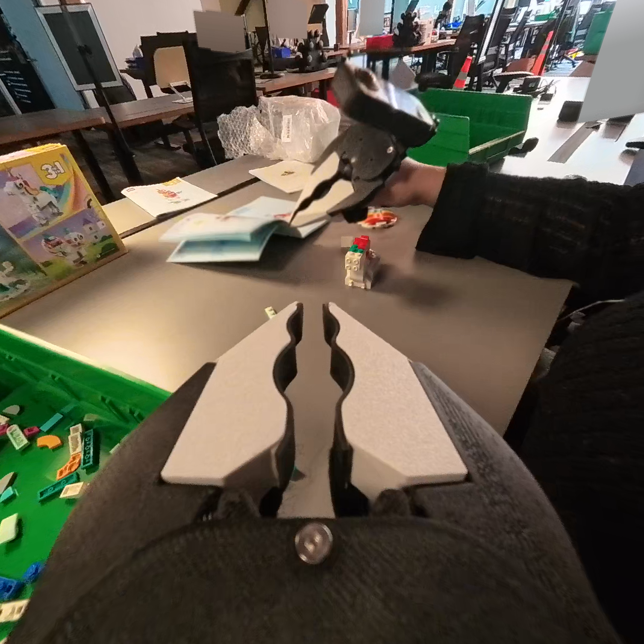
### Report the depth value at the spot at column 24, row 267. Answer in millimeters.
364mm

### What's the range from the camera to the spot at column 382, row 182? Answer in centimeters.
34.0cm

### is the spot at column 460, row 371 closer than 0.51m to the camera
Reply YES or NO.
YES

